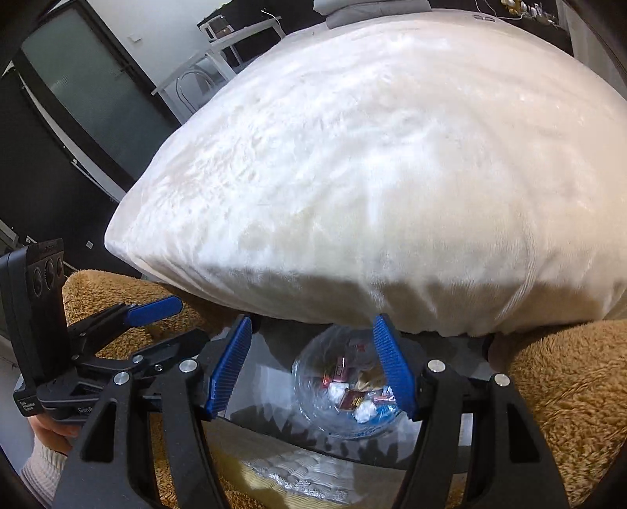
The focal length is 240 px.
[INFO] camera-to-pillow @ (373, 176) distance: 20 cm
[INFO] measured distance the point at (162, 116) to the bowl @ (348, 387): 185 cm
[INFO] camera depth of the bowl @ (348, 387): 51 cm
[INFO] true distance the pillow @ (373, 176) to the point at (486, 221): 10 cm
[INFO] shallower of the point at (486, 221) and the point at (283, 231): The point at (486, 221)
